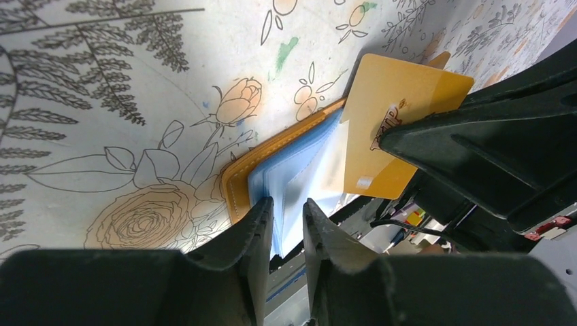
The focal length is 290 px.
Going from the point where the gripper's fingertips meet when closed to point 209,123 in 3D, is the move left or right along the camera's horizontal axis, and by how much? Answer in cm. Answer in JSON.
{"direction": "left", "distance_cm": 2.5}

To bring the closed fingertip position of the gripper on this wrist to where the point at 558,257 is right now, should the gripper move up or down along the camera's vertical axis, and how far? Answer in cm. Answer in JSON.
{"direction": "down", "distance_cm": 8.3}

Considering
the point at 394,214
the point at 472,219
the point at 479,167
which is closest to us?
the point at 479,167

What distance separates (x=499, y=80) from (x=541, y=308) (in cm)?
45.8

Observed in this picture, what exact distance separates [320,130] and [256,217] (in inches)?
2.16

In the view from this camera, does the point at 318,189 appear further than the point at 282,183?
Yes

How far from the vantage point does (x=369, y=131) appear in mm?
156

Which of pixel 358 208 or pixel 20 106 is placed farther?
pixel 358 208

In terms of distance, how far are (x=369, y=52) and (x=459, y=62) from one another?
14.0 cm

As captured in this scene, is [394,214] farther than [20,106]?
Yes

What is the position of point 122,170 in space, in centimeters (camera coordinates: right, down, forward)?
(-5.0, 0.1, 8.7)

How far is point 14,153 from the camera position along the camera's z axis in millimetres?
65

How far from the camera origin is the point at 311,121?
13.7 cm

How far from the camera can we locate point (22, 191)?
71 millimetres

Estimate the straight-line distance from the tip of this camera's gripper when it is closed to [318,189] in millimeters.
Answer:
27

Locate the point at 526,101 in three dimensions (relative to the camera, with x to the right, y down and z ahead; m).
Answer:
(0.106, -0.029, 0.129)

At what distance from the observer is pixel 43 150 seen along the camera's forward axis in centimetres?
6.9

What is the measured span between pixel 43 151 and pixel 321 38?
0.301 feet

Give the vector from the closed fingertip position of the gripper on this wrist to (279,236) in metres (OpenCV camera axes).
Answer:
(-0.004, 0.022, 0.021)

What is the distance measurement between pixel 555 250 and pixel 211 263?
1.350 feet

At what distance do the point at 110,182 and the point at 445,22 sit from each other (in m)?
0.187

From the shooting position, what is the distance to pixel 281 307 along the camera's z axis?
364 millimetres

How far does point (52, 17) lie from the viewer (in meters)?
0.055

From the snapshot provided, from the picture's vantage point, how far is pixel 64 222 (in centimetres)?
8.5

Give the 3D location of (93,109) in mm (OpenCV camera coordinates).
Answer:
(-48, -14, 70)

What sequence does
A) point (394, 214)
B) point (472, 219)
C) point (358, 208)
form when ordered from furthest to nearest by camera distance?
1. point (394, 214)
2. point (472, 219)
3. point (358, 208)

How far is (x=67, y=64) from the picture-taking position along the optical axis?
6.1cm
